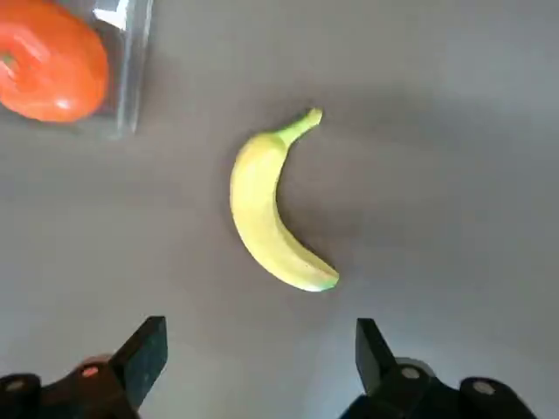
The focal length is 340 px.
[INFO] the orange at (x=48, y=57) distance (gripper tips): 20.3 centimeters
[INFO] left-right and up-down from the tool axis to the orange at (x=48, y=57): left by 13.4 centimeters, up by 13.9 centimeters
